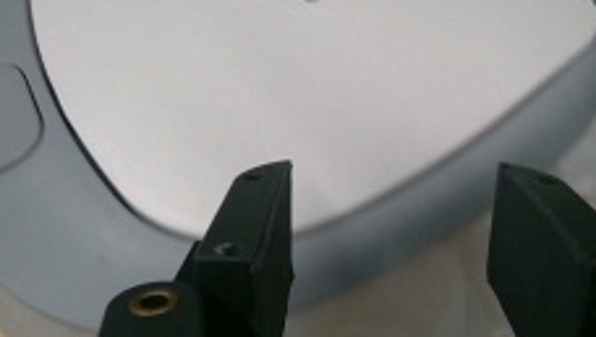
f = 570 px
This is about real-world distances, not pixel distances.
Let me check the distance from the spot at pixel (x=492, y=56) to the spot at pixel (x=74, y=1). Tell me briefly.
That's roughly 5.0 in.
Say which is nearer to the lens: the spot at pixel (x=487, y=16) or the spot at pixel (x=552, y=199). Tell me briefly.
The spot at pixel (x=552, y=199), by the look of it.
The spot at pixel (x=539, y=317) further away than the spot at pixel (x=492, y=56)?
no
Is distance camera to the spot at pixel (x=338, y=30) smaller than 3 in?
no
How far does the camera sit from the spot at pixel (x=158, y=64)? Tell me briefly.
Its depth is about 6.2 in.
